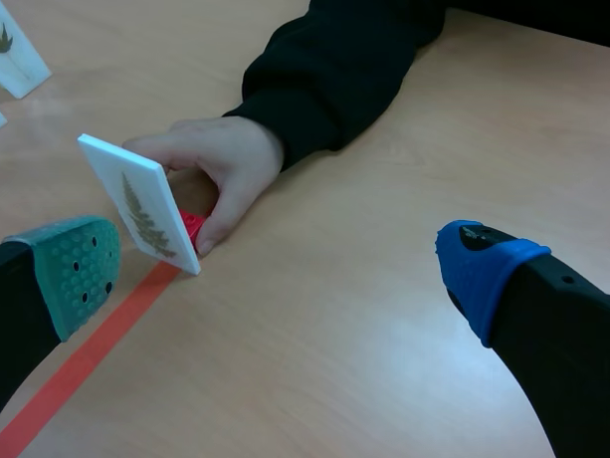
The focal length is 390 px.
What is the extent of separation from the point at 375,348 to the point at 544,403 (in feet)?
0.661

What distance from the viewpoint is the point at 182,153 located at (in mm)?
291

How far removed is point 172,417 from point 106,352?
69 mm

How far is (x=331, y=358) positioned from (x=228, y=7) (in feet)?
1.645

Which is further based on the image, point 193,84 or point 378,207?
point 193,84

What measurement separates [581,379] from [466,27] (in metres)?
0.538

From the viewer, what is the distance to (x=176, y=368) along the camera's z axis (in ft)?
0.889

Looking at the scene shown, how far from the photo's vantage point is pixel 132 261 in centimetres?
32.0

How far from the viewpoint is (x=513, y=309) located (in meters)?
0.085

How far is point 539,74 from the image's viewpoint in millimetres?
434

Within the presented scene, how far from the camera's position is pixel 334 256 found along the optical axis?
31.5cm

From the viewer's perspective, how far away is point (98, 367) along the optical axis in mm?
274

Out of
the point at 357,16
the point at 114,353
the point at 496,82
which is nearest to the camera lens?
the point at 114,353

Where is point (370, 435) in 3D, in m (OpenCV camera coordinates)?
(0.041, 0.130, 0.243)

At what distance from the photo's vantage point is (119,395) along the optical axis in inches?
10.34

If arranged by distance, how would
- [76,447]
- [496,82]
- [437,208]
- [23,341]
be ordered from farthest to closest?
[496,82] → [437,208] → [76,447] → [23,341]

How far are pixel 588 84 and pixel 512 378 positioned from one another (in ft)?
1.177

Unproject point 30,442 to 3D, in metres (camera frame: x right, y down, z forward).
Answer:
(-0.174, 0.135, 0.250)

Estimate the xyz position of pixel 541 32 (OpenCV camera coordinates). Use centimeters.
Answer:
(30.3, -25.2, 48.1)

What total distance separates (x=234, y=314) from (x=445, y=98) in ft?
1.040

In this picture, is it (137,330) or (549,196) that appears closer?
(137,330)

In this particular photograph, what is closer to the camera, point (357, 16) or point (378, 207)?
point (378, 207)

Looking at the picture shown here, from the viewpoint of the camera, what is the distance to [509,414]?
9.65 inches
